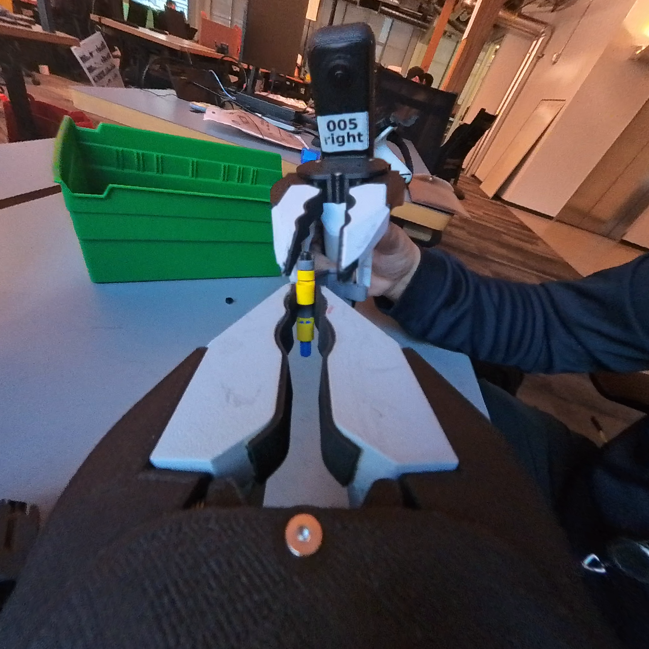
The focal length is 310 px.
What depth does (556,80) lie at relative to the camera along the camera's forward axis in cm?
485.2

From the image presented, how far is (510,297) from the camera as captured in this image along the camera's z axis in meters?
0.35

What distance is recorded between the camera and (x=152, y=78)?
1942mm

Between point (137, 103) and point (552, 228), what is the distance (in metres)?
5.72

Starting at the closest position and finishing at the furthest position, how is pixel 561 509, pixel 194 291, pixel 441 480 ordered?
pixel 441 480
pixel 194 291
pixel 561 509

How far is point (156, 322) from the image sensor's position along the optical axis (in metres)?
0.28

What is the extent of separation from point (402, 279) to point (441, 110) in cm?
171.8

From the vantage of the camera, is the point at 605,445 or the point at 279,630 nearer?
the point at 279,630

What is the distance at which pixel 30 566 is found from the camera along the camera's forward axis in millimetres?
48

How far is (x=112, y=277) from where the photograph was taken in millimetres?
295

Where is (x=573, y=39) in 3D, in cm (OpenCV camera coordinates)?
(364.3, -420.6, 471.7)

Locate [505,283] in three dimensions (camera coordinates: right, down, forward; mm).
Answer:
(202, -47, 364)

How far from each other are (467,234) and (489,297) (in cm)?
341.0

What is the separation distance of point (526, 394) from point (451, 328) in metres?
1.44

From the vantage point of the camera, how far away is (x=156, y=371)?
0.791 ft

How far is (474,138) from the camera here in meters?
2.63

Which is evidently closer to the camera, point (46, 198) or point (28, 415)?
point (28, 415)
